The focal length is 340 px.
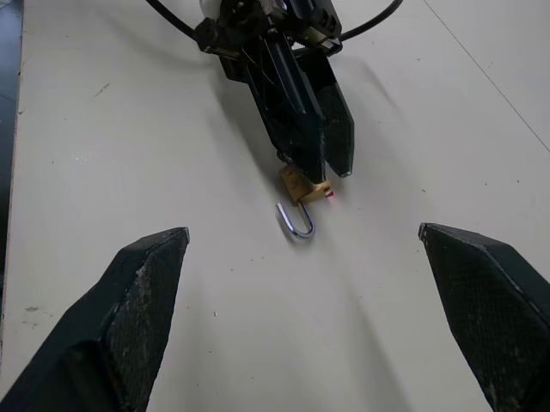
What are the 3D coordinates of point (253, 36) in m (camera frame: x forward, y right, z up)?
(0.163, -0.009, 0.082)

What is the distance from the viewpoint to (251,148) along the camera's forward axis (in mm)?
215

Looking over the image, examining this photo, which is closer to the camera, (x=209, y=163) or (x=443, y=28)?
(x=209, y=163)

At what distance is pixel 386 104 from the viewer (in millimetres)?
270

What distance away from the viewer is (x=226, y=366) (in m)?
0.147

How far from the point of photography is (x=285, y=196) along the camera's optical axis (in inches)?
7.98

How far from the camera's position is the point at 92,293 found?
0.213 feet

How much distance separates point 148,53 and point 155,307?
0.210m

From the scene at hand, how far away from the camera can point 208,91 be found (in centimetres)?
22.9

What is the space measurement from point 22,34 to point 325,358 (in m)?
0.275

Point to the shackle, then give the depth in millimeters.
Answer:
(298, 220), 197 millimeters

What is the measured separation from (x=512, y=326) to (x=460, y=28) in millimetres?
386

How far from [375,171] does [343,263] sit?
0.245 ft

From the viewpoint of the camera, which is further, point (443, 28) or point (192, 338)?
point (443, 28)

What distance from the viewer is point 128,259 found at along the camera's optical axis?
0.074m

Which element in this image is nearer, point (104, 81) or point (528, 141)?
point (104, 81)

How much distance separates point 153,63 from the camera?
230 millimetres

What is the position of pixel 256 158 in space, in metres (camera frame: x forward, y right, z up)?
(0.211, -0.009, 0.030)
